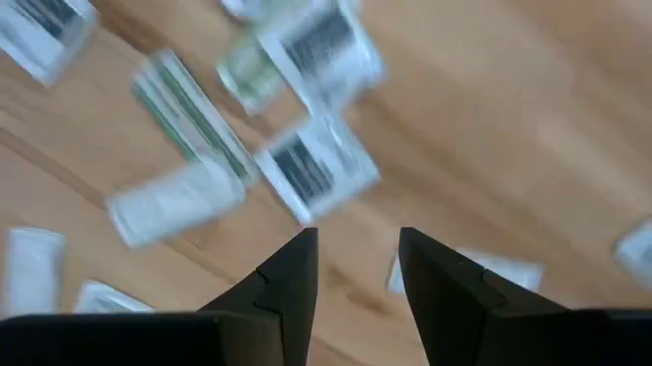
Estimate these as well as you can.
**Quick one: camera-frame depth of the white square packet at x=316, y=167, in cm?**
The depth is 19.0 cm.

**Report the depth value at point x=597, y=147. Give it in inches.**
It's 7.2 in away.

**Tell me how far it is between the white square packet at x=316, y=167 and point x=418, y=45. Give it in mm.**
They're about 86 mm apart.

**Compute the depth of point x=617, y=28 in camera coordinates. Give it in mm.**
The camera is 170 mm from point x=617, y=28.

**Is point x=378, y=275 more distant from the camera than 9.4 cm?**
yes

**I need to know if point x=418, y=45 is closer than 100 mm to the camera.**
no

